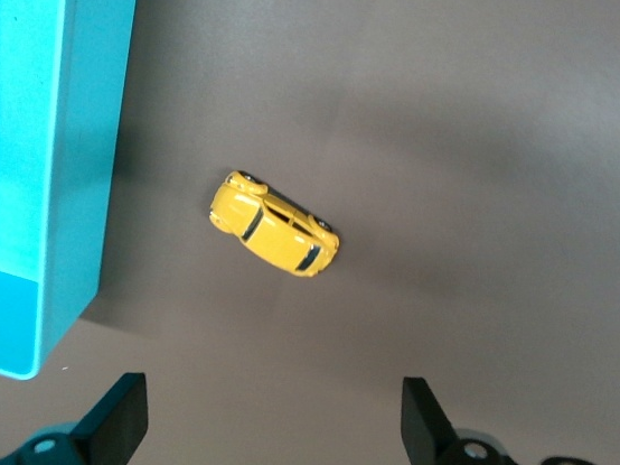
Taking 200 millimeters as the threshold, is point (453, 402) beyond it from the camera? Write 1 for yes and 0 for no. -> 1
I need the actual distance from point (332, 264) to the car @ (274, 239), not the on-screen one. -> 65 millimeters
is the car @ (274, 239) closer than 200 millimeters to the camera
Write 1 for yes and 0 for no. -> 0
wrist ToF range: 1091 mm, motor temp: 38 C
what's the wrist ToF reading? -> 1091 mm
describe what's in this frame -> A yellow toy car sits on a plain grey-brown surface, with part of a bright blue bin at the upper left and two black gripper fingers at the bottom corners.
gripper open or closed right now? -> It's open, with the two jaws well apart.
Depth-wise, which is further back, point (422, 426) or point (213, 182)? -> point (213, 182)
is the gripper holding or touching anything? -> No, there's nothing between the fingers.
